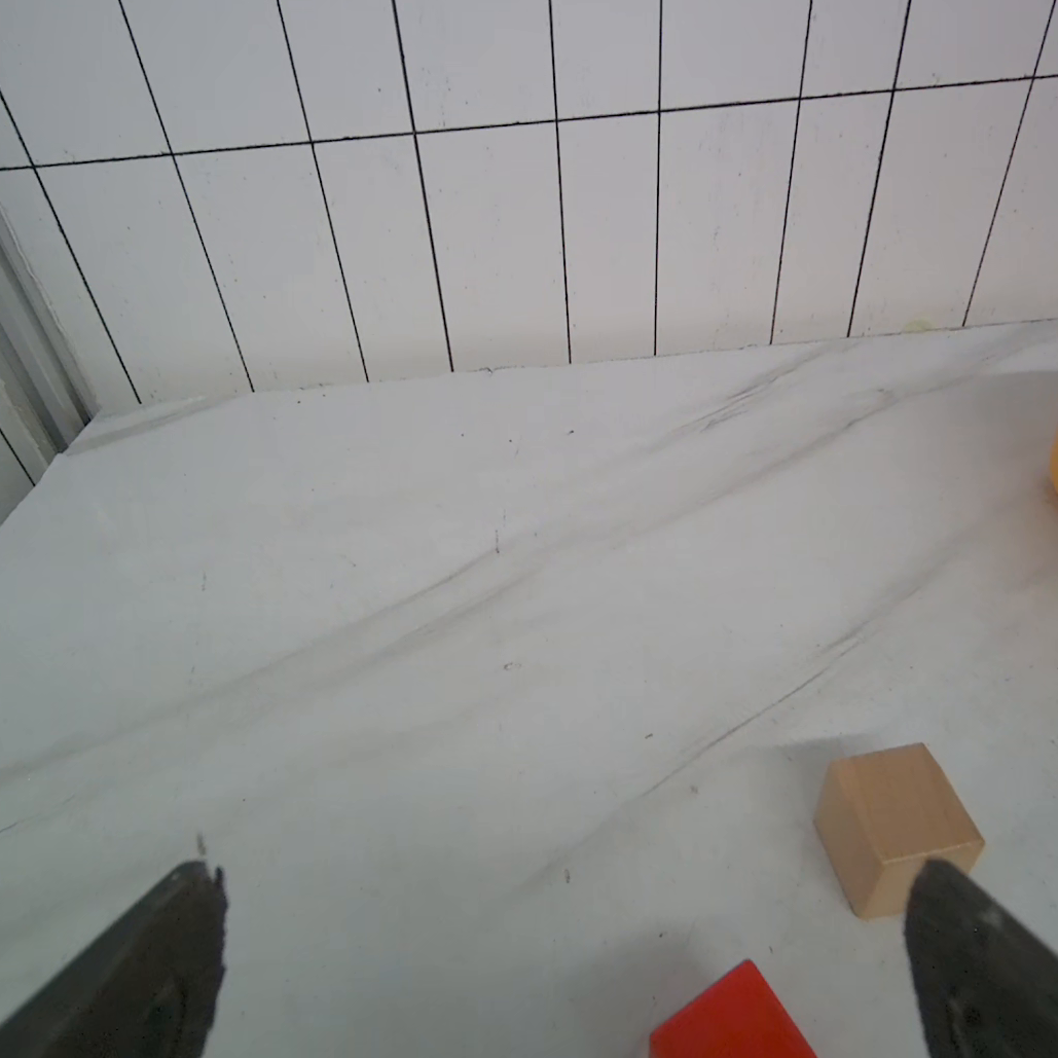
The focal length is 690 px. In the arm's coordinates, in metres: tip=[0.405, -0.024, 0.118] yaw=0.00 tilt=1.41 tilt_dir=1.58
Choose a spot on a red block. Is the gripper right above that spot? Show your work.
Red block: pixel (734, 1049)
Spot straight below the gripper: below the picture
Gap right in the picture: about 0.035 m
Gap up in the picture: about 0.006 m
Picture right, in the arm's axes = (cos(yaw), sin(yaw)) = (cos(0.00), sin(0.00)) = (1.000, 0.000)
Picture up, in the arm's axes = (-sin(yaw), cos(yaw)) = (0.000, 1.000)
Move = gap right * picture right + gap up * picture up = 0.035 * (1.000, 0.000) + 0.006 * (0.000, 1.000) = (0.035, 0.006) m
New position = tip + move = (0.405, -0.024) + (0.035, 0.006) = (0.440, -0.018) m
Length of the move = sqrt(0.035^2 + 0.006^2) = 0.036 m
Lined up (within 0.02 m)? 0.036 >= 0.02, so no
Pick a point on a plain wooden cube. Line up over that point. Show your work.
Plain wooden cube: pixel (899, 828)
Spot straight below the gripper: below the picture
Gap right in the picture: about 0.087 m
Gap up in the picture: about 0.050 m
Picture right, in the arm's axes = (cos(yaw), sin(yaw)) = (cos(0.00), sin(0.00)) = (1.000, 0.000)
Picture up, in the arm's axes = (-sin(yaw), cos(yaw)) = (0.000, 1.000)
Move = gap right * picture right + gap up * picture up = 0.087 * (1.000, 0.000) + 0.050 * (0.000, 1.000) = (0.087, 0.050) m
New position = tip + move = (0.405, -0.024) + (0.087, 0.050) = (0.492, 0.026) m
Length of the move = sqrt(0.087^2 + 0.050^2) = 0.100 m
Lined up already (within 0.02 m)? 0.100 >= 0.02, so no
